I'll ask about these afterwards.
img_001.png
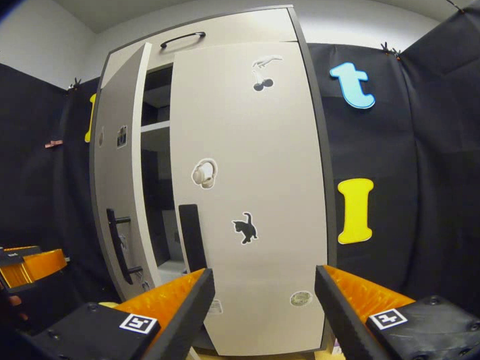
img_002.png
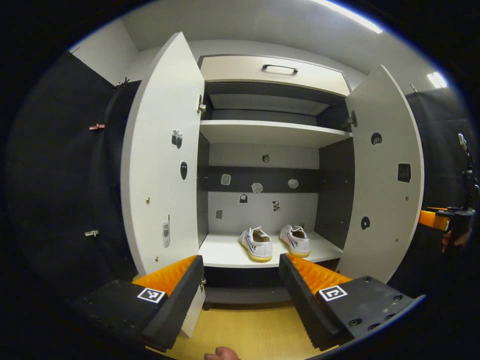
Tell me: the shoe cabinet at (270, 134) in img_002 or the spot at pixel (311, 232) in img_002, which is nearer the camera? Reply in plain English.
Depth-wise, of the shoe cabinet at (270, 134) in img_002 and the spot at pixel (311, 232) in img_002, the nearer is the shoe cabinet at (270, 134) in img_002.

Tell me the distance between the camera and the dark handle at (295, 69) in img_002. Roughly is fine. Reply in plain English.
The z-distance from the camera to the dark handle at (295, 69) in img_002 is 0.40 m.

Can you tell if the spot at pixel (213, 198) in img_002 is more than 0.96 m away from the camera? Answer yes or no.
no

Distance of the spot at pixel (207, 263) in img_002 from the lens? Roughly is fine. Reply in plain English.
The range from the camera to the spot at pixel (207, 263) in img_002 is 0.39 m.

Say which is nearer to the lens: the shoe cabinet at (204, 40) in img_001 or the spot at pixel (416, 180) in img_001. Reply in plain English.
Of the spot at pixel (416, 180) in img_001 and the shoe cabinet at (204, 40) in img_001, the one nearer the lens is the shoe cabinet at (204, 40) in img_001.

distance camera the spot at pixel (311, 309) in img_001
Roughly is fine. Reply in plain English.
The camera depth at the spot at pixel (311, 309) in img_001 is 0.35 m.

